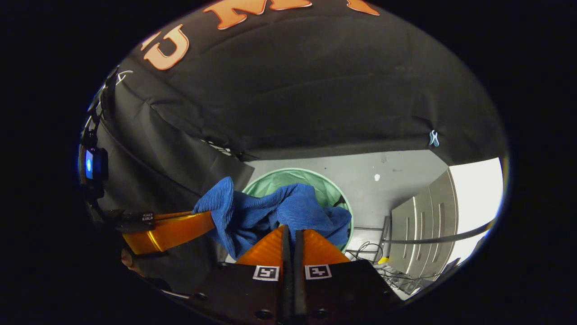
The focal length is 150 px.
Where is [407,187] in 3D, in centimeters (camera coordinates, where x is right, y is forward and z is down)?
(70.2, 65.2, 14.4)

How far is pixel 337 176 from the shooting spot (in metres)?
0.914

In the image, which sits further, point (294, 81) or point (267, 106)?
point (267, 106)

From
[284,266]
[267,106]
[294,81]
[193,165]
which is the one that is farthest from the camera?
[193,165]

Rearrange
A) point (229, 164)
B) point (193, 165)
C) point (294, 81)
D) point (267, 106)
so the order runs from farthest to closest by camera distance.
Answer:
point (229, 164) → point (193, 165) → point (267, 106) → point (294, 81)

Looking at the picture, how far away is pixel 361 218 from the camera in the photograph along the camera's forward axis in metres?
0.692

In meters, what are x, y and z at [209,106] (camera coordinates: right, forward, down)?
(-0.447, 0.659, -0.377)

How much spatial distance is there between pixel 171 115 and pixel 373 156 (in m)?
1.363

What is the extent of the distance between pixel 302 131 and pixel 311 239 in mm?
803

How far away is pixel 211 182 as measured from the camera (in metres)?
0.969

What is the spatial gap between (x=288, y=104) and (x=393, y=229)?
2.828ft

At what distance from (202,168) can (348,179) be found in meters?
0.999

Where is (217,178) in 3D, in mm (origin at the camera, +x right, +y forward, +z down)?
(-551, 1012, 107)

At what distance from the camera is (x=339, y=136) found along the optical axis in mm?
849

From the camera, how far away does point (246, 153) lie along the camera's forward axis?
1136 mm

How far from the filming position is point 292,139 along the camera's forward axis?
929 mm

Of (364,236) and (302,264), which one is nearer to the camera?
(302,264)

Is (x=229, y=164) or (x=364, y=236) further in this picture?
(x=229, y=164)

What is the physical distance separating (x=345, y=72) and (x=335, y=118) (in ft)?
0.999

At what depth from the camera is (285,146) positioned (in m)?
1.014

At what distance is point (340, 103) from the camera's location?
62.2 cm

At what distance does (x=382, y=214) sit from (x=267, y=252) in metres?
0.798

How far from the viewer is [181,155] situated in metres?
0.751
